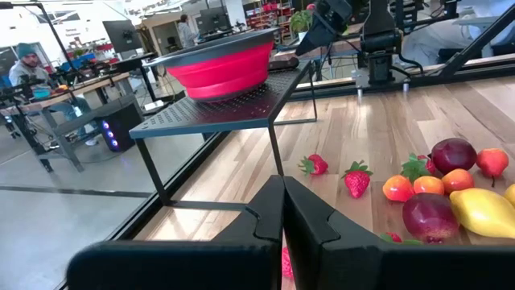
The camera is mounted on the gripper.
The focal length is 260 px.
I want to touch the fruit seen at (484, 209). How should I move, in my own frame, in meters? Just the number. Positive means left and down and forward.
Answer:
[-0.21, 0.09, 0.12]
